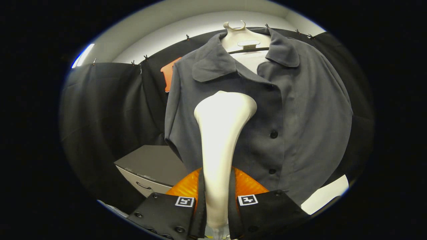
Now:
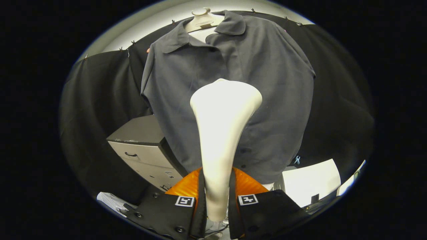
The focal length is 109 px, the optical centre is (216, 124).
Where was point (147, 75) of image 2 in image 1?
[173, 112]
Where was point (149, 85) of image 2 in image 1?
[177, 126]
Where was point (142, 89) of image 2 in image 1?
[168, 131]
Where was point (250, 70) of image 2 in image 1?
[307, 118]
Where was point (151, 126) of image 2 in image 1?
[169, 162]
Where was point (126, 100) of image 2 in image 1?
[138, 123]
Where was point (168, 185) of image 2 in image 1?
hidden
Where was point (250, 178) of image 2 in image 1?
on the gripper
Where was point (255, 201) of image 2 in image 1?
on the gripper
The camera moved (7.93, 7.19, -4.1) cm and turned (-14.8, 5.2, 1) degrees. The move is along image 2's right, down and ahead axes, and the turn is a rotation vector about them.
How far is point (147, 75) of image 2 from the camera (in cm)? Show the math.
Same point in image 1: (173, 112)
Lens distortion: too large to triangulate
Depth ≈ 22.2 cm
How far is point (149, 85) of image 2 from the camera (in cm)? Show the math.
Same point in image 1: (177, 126)
Lens distortion: too large to triangulate
Depth ≈ 22.9 cm
